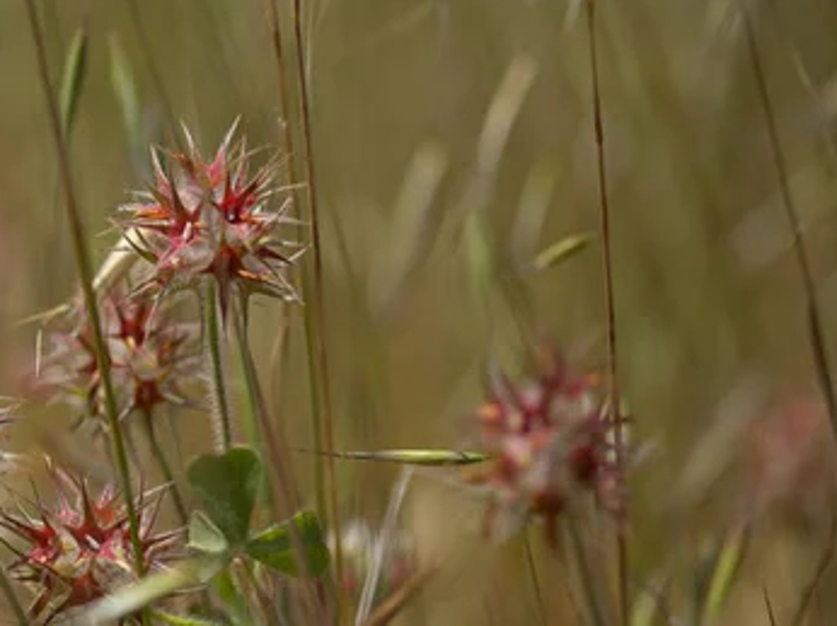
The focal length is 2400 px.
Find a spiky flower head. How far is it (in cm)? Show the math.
Pixel: (547, 445)
Opposite edges: (545, 530), (557, 349)
Apparent size = √((557 − 545)² + (530 − 349)²) = 181 px
Physical size ≈ 2.4 cm
Distance = focal length × physical size / apparent size = 2400 × 2.4 / 181 = 31.8 cm
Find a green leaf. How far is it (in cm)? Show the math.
Pixel: (414, 458)
Opposite edges: (330, 455), (487, 458)
Apparent size = √((487 − 330)² + (458 − 455)²) = 157 px
Physical size ≈ 1.9 cm
Distance = focal length × physical size / apparent size = 2400 × 1.9 / 157 = 29.0 cm
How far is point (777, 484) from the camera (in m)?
0.41
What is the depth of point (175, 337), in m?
0.32
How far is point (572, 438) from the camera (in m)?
0.31
